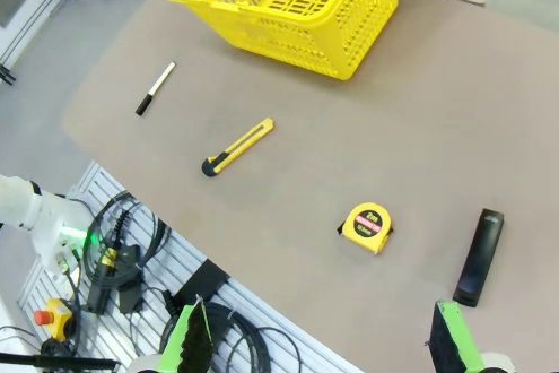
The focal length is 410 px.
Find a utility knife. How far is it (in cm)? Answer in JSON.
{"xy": [236, 146], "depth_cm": 67.2}
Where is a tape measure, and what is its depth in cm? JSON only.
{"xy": [368, 226], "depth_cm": 53.4}
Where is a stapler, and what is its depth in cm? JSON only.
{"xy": [479, 257], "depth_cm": 45.3}
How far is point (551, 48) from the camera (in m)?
0.560
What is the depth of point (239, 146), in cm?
67.0
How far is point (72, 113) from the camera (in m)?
0.913
